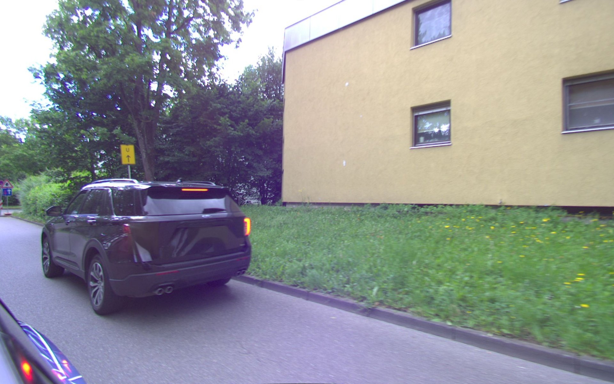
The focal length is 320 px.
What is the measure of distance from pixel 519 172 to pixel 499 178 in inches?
15.4

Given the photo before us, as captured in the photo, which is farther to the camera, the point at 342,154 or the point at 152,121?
the point at 152,121

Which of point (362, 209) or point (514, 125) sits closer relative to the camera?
point (514, 125)

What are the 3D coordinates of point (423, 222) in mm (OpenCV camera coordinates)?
(2528, 645, 6651)

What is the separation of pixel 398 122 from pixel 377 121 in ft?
2.25

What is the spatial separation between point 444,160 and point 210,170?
973cm

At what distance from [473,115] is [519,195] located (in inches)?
82.4

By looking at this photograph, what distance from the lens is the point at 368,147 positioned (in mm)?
9620

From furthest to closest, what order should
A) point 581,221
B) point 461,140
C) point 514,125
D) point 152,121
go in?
1. point 152,121
2. point 461,140
3. point 514,125
4. point 581,221

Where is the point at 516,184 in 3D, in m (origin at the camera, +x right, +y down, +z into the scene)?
(4.76, -0.13, 7.09)

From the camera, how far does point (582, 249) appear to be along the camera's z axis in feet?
15.5

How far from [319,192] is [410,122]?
3648mm

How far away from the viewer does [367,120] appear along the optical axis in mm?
9662

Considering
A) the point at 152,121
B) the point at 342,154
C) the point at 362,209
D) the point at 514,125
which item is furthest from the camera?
the point at 152,121

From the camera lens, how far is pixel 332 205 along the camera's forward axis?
10.6 m

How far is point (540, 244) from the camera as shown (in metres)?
5.07

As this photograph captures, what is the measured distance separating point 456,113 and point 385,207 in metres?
3.06

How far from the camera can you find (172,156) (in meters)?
14.1

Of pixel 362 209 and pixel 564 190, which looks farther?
pixel 362 209

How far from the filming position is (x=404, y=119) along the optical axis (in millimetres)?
8881

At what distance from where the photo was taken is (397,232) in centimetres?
646

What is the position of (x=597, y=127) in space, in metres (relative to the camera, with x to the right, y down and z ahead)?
(5.79, -1.21, 6.26)

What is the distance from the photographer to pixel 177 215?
3710 mm
